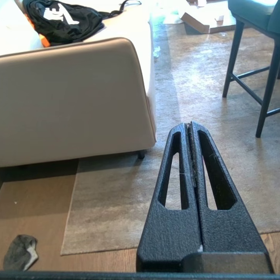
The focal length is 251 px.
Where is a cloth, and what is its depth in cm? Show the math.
Position in the image: (19, 251)
Edges: (7, 252), (37, 253)
Size in the image = sqrt((37 - 7)^2 + (253 - 252)^2) = 30 px
Actual size ≈ 12.9 cm
Depth = focal length * actual size / size in the image = 251 * 12.9 / 30 = 107.9 cm
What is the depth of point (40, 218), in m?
1.149
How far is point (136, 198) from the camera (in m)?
1.152
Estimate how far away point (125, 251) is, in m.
1.013
